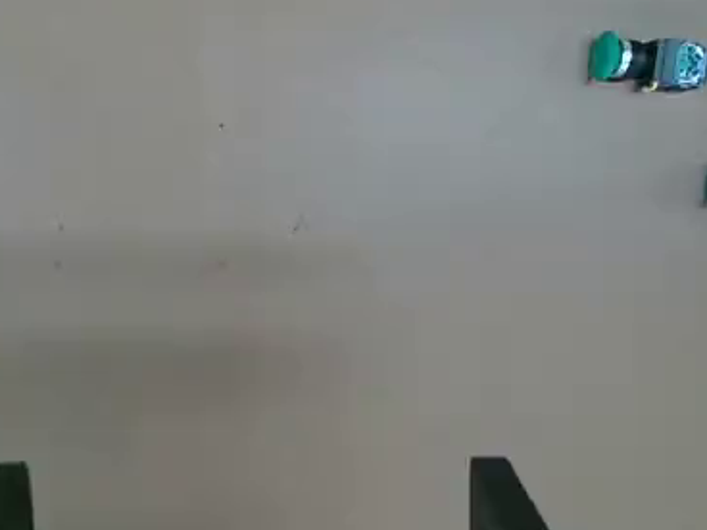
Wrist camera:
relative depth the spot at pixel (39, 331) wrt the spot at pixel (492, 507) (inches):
18.6
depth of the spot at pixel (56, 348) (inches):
23.6
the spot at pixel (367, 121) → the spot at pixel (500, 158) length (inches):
4.2
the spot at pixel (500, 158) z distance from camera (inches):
23.0
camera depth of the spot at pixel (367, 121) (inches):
22.7
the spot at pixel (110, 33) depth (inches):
22.2
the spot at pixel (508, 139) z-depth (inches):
22.9
